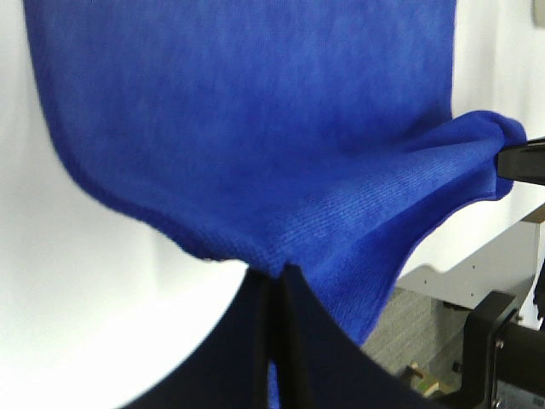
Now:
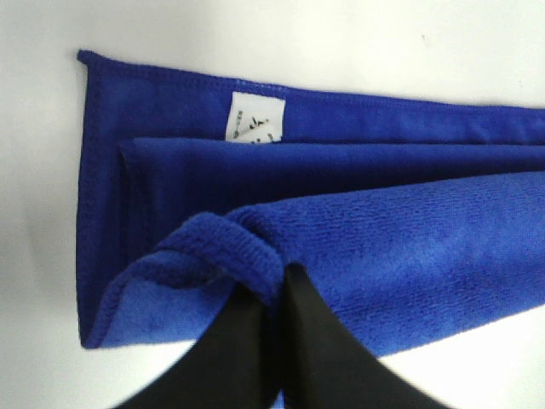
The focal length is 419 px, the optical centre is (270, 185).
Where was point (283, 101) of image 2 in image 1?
out of view
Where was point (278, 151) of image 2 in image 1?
out of view
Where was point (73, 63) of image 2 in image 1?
out of view
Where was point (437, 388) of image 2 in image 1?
out of view
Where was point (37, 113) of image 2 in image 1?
out of view
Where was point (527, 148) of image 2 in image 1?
out of view
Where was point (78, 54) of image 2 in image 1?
out of view
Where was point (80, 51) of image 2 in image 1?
out of view
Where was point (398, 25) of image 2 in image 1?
out of view
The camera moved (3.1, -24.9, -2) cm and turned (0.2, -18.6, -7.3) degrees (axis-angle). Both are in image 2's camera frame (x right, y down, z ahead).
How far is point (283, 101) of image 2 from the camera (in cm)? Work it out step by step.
Same point in image 1: out of view, so can't triangulate
Estimated depth ~ 18.9 cm
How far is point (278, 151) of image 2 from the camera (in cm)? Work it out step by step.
Same point in image 1: out of view, so can't triangulate
Estimated depth ~ 18.2 cm
